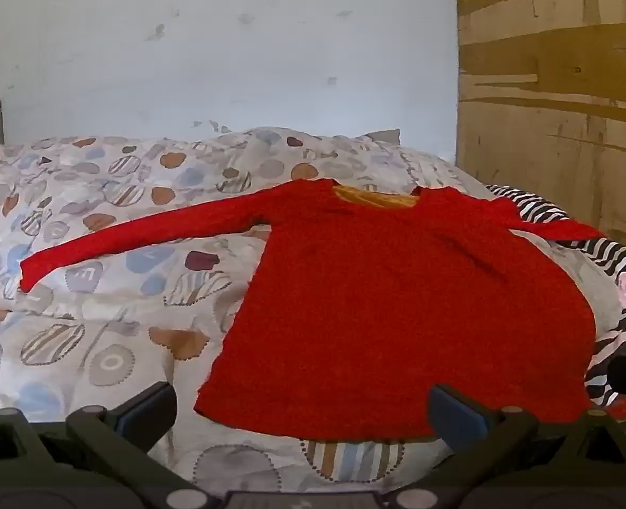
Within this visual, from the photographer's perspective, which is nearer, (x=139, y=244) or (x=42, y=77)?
(x=139, y=244)

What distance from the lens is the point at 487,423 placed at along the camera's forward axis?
0.087 m

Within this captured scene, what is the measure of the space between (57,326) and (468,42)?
1838 millimetres

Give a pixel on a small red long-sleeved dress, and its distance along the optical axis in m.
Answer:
(404, 315), 0.355 m

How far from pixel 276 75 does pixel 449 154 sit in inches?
34.85

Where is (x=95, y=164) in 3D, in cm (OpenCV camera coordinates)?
(-51.2, -22.4, 81.6)

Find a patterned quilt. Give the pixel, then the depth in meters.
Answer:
[73,301], 0.417 meters

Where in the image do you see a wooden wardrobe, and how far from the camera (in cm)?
[588, 82], 84.5 cm

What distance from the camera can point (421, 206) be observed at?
682 mm

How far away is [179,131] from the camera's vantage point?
1.638 metres

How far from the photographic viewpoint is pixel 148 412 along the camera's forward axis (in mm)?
99

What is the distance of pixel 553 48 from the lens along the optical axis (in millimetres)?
966

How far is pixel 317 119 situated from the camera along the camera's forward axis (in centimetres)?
169.0

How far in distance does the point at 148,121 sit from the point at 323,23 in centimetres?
89.4

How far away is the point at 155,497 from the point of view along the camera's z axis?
53 mm

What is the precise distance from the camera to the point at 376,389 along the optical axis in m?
0.288

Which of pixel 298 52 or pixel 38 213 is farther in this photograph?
pixel 298 52

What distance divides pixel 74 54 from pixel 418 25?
5.262 feet

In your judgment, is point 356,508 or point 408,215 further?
point 408,215

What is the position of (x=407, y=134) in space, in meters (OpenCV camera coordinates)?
(0.442, -0.568, 1.747)
